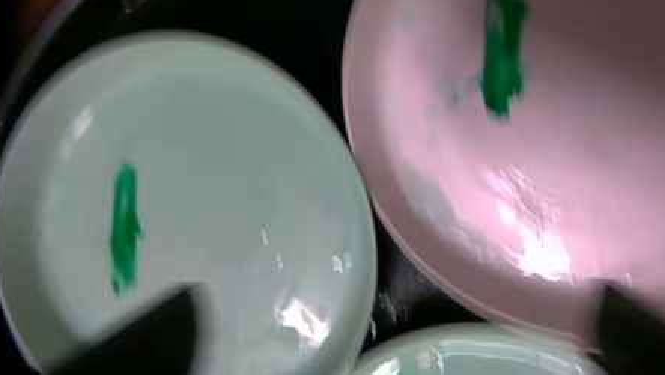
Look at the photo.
Query: What's the sideways correction so the jaws line up with the white plate at pixel column 169, row 103?
Result: left 10.1 centimetres
Query: How much approach distance remains between the fingertips and the white plate at pixel column 169, row 103?
Result: 13.9 centimetres
